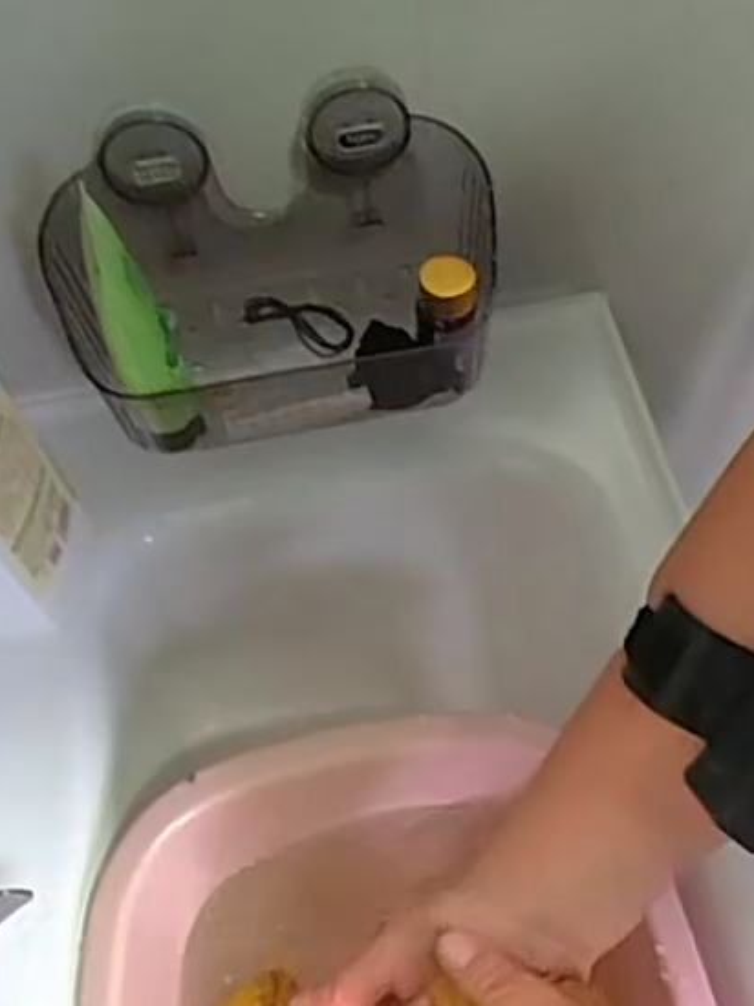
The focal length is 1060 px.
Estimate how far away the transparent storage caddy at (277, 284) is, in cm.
55.4
